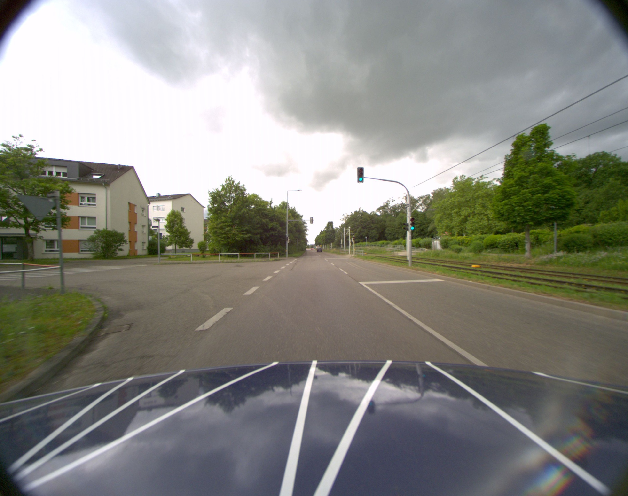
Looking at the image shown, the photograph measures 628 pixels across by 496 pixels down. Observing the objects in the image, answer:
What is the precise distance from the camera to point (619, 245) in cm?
1511

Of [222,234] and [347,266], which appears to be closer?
[347,266]

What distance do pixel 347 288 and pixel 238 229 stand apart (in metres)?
23.2

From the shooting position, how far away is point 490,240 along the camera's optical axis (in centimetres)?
2590

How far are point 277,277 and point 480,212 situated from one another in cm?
5886

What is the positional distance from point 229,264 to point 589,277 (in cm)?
2483

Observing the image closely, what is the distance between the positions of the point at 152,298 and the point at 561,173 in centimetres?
2604

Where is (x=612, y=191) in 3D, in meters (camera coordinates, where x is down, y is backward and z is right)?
(-13.06, -49.16, 66.20)

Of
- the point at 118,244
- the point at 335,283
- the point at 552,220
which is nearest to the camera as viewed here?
the point at 335,283

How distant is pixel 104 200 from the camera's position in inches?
1034

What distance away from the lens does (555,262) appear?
14.1 metres

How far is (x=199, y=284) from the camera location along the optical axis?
10420mm

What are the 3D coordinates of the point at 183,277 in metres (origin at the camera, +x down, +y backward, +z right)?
(1.54, -12.72, -7.62)

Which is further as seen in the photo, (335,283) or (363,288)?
(335,283)

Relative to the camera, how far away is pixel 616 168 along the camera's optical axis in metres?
59.7

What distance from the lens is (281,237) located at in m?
36.1

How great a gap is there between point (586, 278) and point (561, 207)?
6110 millimetres

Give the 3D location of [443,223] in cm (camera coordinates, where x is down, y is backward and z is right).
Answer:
(-704, -5806, 3382)

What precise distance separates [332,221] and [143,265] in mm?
59127

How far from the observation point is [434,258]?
87.5ft

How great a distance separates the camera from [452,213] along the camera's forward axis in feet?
194

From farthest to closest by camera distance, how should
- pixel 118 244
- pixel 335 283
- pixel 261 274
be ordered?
pixel 118 244
pixel 261 274
pixel 335 283

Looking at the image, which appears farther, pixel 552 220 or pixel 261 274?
pixel 552 220
